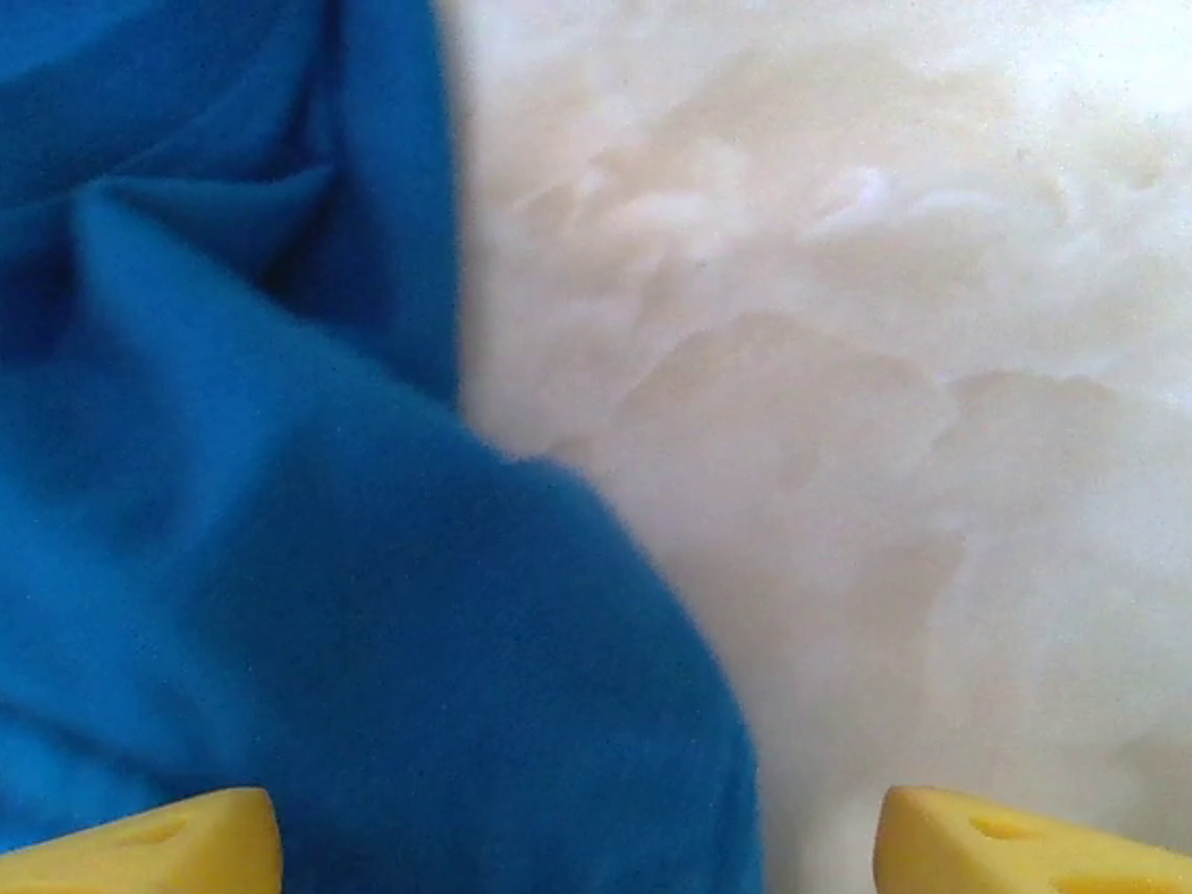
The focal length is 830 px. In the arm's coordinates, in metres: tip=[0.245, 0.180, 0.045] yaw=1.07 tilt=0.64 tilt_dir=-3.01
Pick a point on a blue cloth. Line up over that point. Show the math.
Blue cloth: pixel (411, 685)
Spot straight below the gripper: (626, 794)
Error right in the image: about -0.025 m
Error up in the image: about 0.014 m
Image right, in the arm's axes = (cos(yaw), sin(yaw)) = (cos(1.07), sin(1.07)) = (0.480, 0.877)
Image up, in the arm's axes = (-sin(yaw), cos(yaw)) = (-0.877, 0.480)
Move = error right * image right + error up * image up = -0.025 * (0.480, 0.877) + 0.014 * (-0.877, 0.480) = (-0.024, -0.015) m
New position = tip + move = (0.245, 0.180) + (-0.024, -0.015) = (0.221, 0.165) m
Distance to move = sqrt((-0.024)^2 + (-0.015)^2) = 0.028 m
Lined up already (within 0.02 m)? 0.028 >= 0.02, so no
